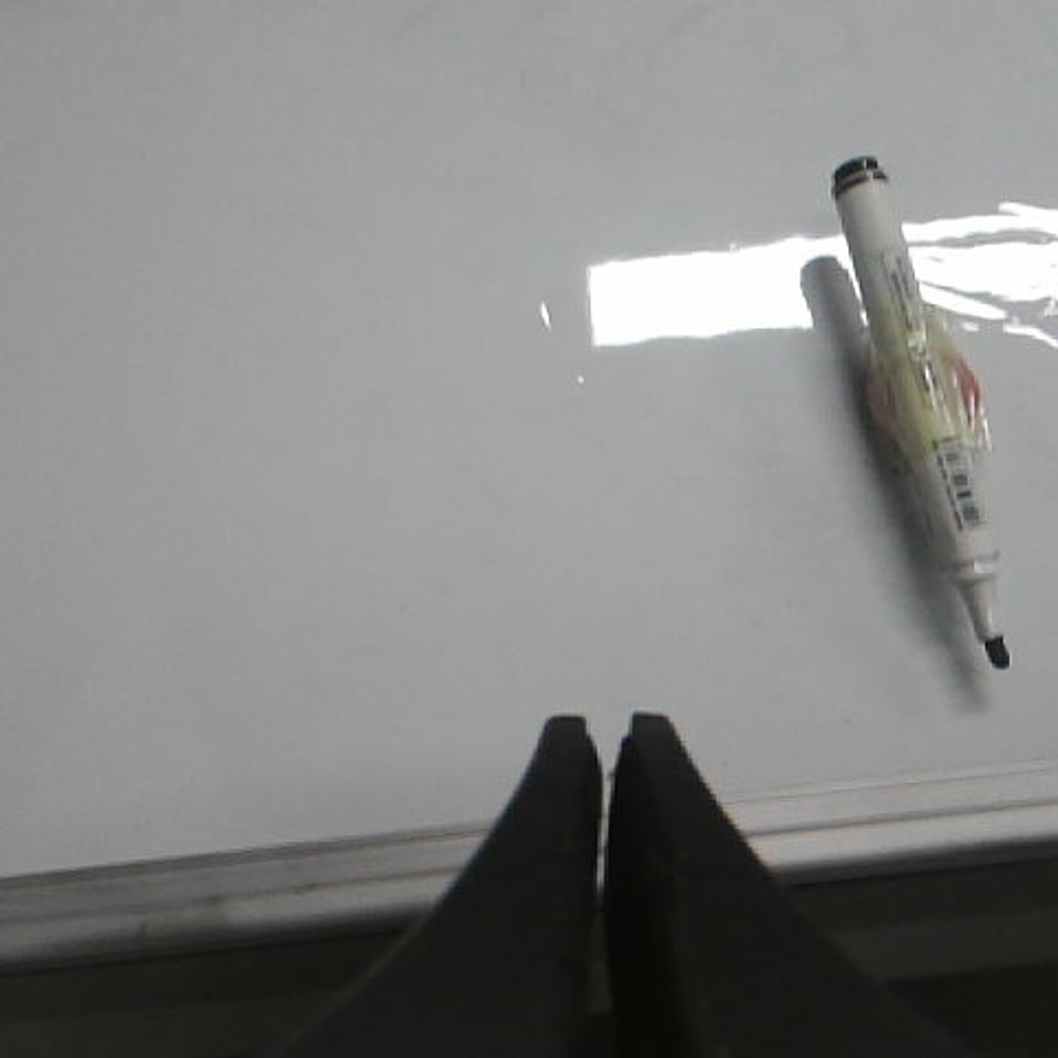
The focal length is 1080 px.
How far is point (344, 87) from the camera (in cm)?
34.2
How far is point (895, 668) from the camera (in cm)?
28.5
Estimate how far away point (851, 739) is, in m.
0.279
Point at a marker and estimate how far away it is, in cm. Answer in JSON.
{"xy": [924, 391], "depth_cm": 28.8}
